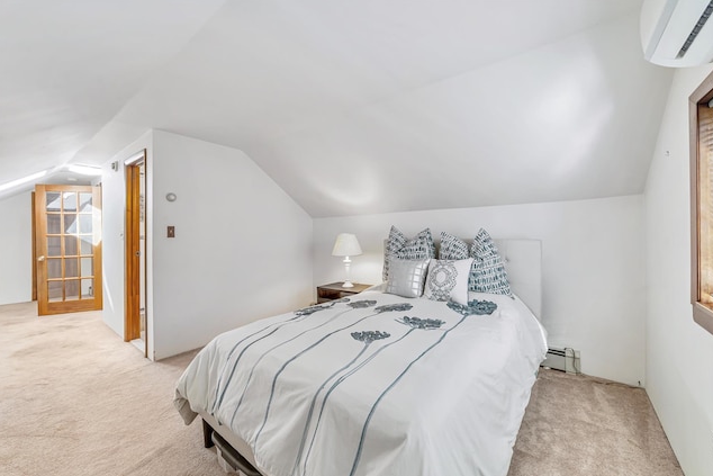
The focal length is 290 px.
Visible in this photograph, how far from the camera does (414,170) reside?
2.85m

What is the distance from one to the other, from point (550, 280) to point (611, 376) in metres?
0.84

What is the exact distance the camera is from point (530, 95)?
1862mm

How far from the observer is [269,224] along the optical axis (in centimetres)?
383

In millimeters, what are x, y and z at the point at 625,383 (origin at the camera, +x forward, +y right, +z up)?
(2305, 2113, -1138)

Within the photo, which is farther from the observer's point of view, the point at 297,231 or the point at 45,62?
the point at 297,231

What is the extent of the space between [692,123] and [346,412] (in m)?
1.91

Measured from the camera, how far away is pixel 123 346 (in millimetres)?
3191

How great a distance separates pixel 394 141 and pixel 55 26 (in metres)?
2.09

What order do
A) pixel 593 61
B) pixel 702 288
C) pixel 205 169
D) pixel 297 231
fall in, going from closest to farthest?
1. pixel 702 288
2. pixel 593 61
3. pixel 205 169
4. pixel 297 231

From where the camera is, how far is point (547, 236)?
8.60ft

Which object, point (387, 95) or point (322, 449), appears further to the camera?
point (387, 95)

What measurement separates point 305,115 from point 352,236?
58.7 inches

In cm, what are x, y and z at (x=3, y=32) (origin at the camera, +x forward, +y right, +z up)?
(112, -133, 78)

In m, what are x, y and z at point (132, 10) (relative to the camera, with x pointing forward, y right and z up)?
(1.23, -0.93, 0.94)

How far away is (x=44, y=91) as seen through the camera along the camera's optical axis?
1.67m

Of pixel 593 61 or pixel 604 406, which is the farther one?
pixel 604 406

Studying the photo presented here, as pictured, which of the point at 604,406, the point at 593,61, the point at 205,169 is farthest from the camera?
the point at 205,169

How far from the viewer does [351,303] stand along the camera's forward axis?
232cm

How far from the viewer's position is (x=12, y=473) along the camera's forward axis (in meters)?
1.48

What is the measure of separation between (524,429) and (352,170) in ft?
8.38

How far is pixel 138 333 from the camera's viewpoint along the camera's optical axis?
3.40 metres

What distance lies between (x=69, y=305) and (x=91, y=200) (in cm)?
164
